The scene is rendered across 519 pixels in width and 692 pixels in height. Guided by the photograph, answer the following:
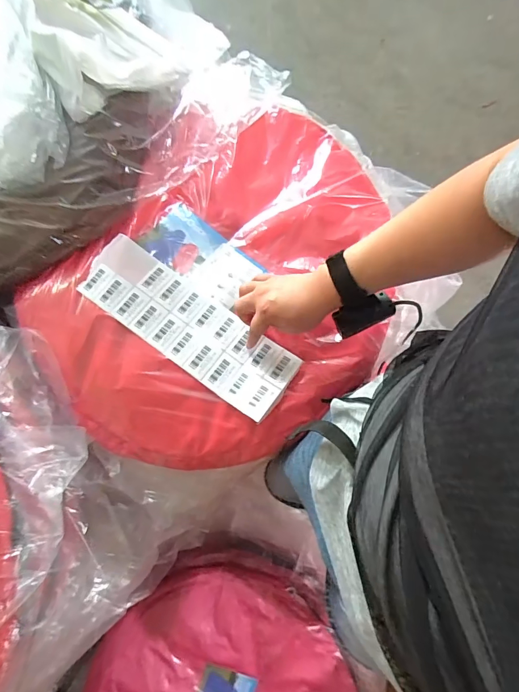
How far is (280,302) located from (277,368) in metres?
0.10

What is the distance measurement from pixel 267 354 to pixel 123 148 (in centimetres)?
35.9

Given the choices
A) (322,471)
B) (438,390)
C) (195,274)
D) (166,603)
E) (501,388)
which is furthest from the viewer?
(166,603)

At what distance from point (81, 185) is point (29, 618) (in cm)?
54.2

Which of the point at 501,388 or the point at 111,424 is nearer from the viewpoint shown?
the point at 501,388

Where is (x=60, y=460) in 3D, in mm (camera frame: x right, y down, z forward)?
(-242, 139, 463)

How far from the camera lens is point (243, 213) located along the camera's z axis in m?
0.58

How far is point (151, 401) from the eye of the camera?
1.630ft

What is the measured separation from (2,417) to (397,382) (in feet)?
1.53

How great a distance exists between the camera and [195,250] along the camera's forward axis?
1.847ft

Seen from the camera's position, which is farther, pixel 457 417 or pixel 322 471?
pixel 322 471

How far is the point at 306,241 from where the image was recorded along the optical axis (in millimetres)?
553

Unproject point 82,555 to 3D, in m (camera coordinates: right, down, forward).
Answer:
(-0.231, 0.273, 0.495)

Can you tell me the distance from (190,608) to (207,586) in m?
0.06

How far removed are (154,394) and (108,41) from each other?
0.51 m

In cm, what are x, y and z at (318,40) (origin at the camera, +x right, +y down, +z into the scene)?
(25.2, -129.6, 161.6)

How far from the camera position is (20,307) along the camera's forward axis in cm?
55.4

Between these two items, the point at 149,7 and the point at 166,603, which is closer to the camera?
the point at 149,7

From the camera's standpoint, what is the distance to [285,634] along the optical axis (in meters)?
0.79

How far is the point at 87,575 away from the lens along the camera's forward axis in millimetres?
488

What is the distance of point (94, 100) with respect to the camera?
1.776 ft

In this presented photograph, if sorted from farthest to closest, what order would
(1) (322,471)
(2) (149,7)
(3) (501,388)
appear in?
(2) (149,7), (1) (322,471), (3) (501,388)

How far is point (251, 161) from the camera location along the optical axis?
0.58m
